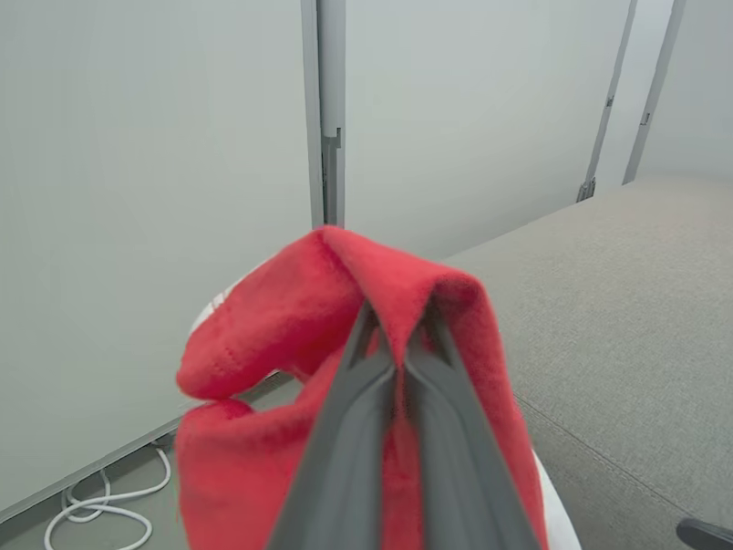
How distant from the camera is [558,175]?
1.316 m

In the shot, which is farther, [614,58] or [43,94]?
[614,58]

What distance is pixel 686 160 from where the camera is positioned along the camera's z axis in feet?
3.935

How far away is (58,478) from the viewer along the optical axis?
0.667m

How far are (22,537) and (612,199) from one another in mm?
1162

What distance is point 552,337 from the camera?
478mm

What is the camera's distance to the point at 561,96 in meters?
1.146

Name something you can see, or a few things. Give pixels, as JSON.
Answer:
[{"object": "white cable coil", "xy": [101, 518]}]

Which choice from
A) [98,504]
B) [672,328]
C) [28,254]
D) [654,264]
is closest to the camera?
[672,328]

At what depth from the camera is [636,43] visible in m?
1.212

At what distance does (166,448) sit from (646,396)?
0.737 meters

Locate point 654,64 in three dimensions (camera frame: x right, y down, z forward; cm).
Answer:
(83.6, -61.5, 118.9)

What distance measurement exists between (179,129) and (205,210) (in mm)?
116

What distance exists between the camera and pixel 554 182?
4.332 feet

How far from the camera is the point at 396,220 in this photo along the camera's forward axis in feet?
3.041

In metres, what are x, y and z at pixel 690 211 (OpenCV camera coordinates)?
(0.618, -0.122, 0.781)

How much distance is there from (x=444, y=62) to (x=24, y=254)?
0.726 metres

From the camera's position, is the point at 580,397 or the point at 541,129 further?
the point at 541,129
